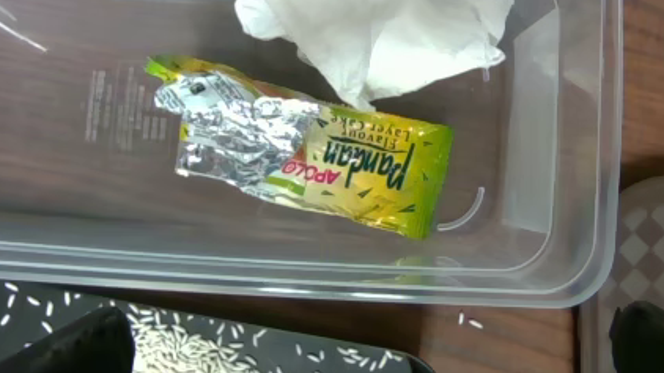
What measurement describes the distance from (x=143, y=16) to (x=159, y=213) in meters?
0.10

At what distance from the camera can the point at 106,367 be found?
93mm

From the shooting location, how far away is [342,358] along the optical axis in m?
0.26

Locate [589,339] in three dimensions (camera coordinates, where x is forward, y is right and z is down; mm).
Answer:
(251, 130, 77)

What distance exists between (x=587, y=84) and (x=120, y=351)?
0.15 meters

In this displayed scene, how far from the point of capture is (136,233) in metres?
0.26

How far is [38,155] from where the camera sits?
267 millimetres

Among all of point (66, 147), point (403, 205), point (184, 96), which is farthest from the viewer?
point (66, 147)

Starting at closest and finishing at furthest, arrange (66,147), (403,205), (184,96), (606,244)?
(606,244), (184,96), (403,205), (66,147)

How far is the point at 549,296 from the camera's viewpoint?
160 millimetres

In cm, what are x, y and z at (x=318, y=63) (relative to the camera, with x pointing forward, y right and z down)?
(21.1, -0.5, -5.1)

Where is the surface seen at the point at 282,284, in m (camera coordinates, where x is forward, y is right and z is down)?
(0.171, -0.016, 0.031)

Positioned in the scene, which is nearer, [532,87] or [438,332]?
[532,87]

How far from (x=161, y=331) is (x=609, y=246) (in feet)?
0.67

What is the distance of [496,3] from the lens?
0.655ft

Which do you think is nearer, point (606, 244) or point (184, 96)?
point (606, 244)

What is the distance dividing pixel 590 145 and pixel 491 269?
2.18 inches

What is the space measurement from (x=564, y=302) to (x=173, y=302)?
0.18 metres

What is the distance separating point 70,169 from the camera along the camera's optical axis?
0.27 m

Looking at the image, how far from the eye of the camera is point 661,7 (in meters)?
0.25

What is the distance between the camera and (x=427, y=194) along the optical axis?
9.54 inches

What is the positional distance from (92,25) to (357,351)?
21.2cm

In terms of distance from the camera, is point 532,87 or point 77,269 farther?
point 532,87
